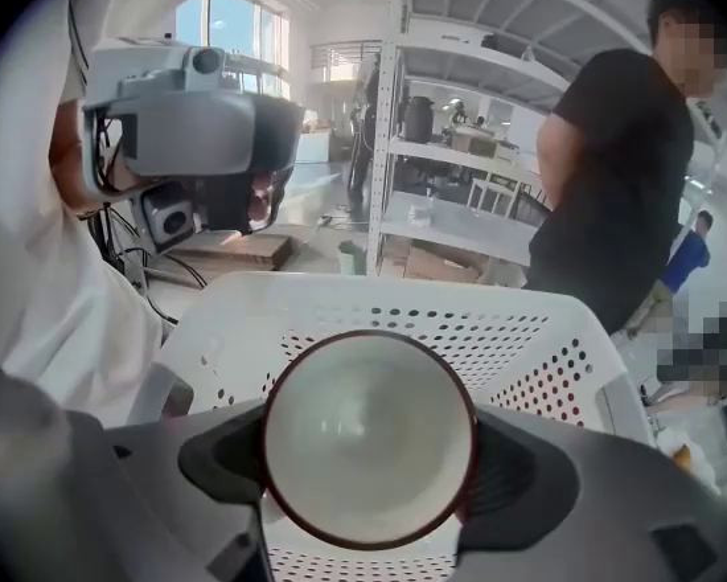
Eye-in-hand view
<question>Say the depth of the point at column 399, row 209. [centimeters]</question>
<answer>113.4 centimeters, roughly.</answer>
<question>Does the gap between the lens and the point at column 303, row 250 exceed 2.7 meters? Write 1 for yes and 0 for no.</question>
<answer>0</answer>
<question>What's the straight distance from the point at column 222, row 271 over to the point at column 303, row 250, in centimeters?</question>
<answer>approx 81.0 centimeters</answer>
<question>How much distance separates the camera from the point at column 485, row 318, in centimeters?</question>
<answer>Looks like 16.5 centimeters.</answer>
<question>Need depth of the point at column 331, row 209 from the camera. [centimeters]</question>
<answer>227.8 centimeters.</answer>
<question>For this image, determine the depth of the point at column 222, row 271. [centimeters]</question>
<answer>It's about 166.4 centimeters away.</answer>
